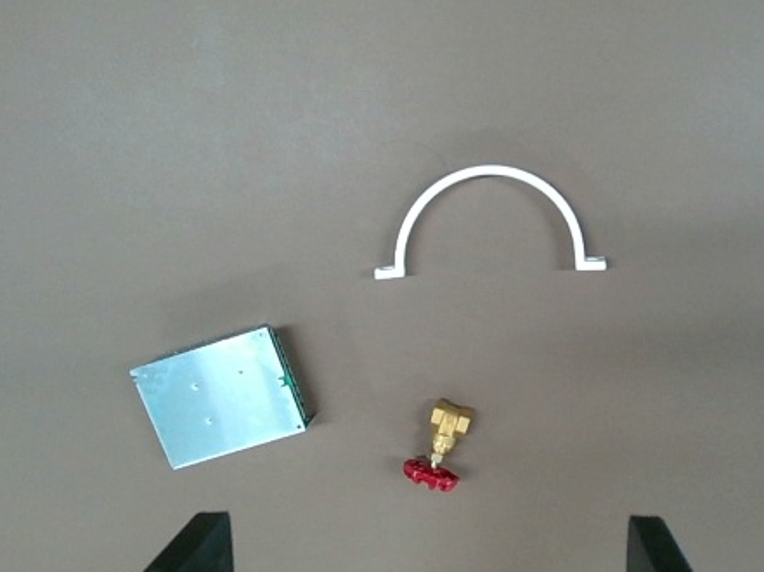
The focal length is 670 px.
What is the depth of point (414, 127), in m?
0.577
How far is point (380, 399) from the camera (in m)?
0.624
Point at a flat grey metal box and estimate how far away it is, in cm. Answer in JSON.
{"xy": [222, 396], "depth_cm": 58.8}
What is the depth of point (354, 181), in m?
0.586
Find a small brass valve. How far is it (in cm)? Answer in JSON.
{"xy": [440, 446], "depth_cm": 60.6}
